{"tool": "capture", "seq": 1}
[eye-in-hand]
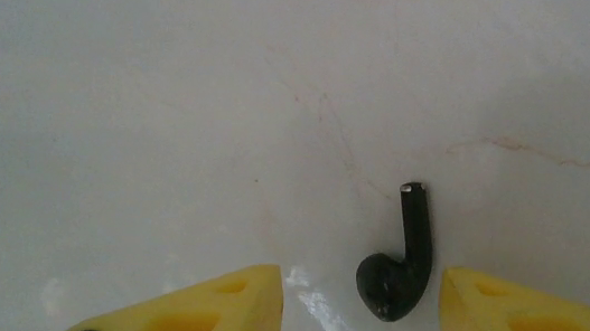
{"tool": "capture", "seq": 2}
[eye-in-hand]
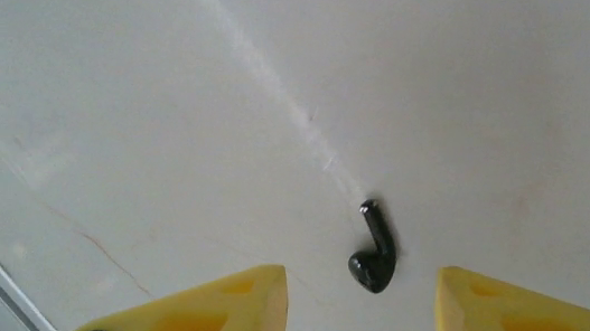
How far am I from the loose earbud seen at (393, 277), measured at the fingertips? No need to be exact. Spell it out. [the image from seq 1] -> One centimetre
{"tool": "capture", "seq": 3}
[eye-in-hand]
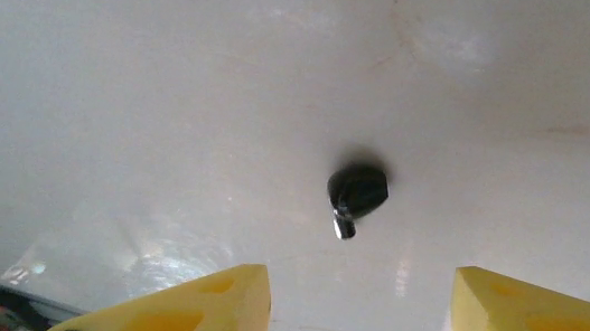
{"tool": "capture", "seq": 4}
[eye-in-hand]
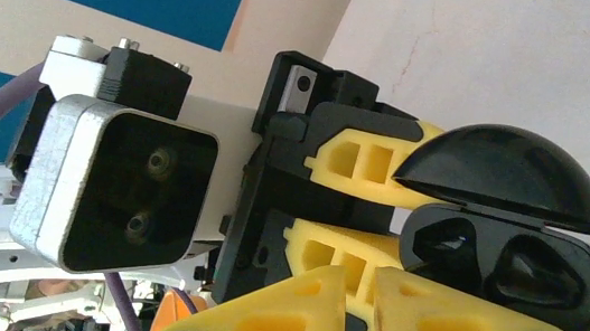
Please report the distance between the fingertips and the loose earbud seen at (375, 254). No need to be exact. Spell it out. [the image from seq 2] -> Six centimetres
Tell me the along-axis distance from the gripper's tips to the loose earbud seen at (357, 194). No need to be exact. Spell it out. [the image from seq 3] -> Three centimetres
